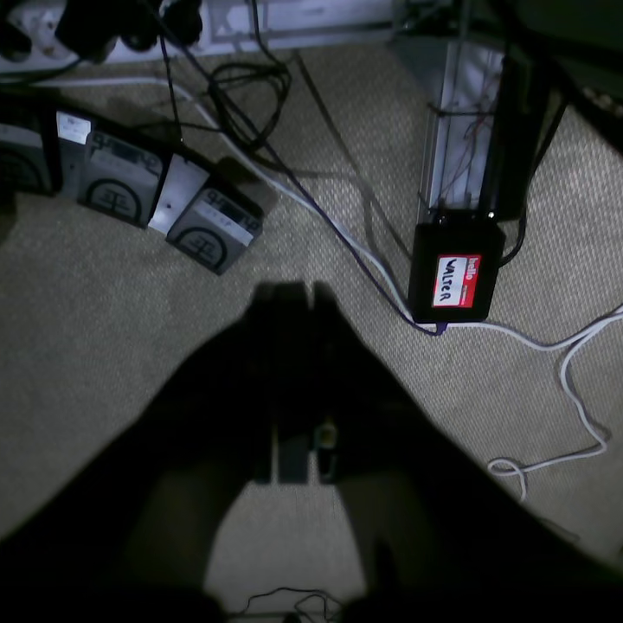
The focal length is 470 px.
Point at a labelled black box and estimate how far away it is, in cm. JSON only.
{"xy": [456, 271], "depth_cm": 57.8}
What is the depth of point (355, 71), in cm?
53.0
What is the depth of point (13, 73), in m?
0.507
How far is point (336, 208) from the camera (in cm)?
62.8
